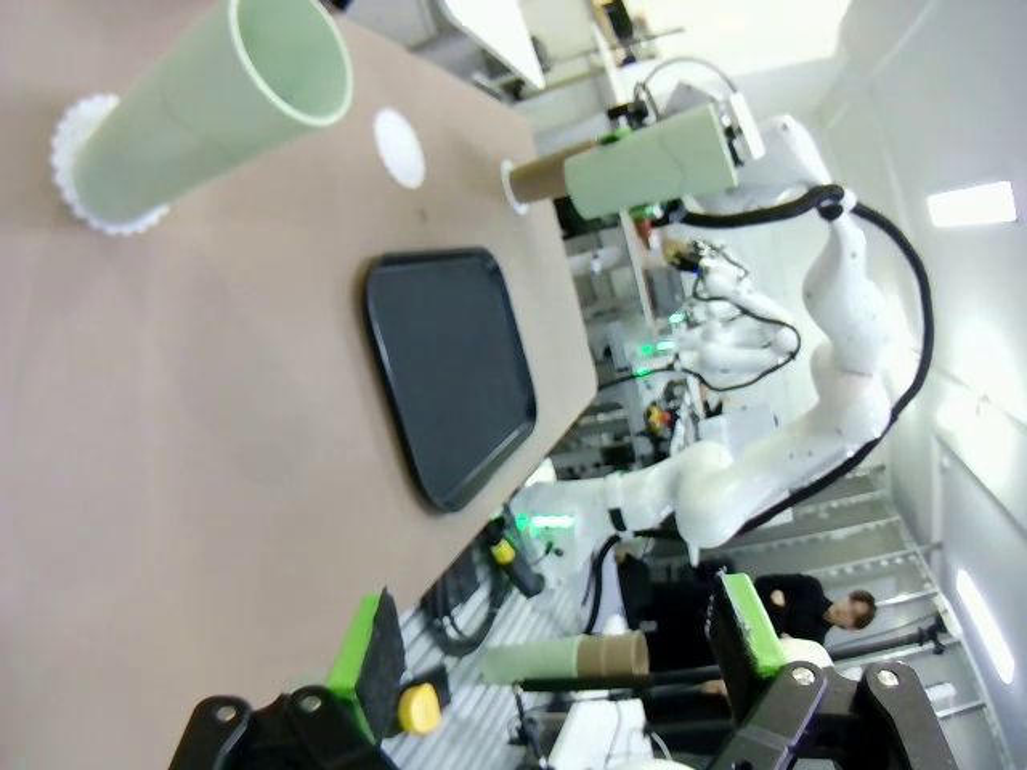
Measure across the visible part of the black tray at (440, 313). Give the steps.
True size ≈ 26.1 cm
Edge pixels: (422, 254), (486, 481)
Size in the image = √((486 − 422)² + (481 − 254)²) = 236 px
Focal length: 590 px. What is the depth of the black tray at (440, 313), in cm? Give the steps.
Depth = focal length × true size / size in the image = 590 × 26.1 / 236 = 65.2 cm
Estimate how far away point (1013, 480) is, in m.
2.43
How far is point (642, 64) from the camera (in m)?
3.37
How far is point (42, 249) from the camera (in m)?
0.24
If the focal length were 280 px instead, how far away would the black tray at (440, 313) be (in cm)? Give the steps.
Depth = focal length × true size / size in the image = 280 × 26.1 / 236 = 31.0 cm
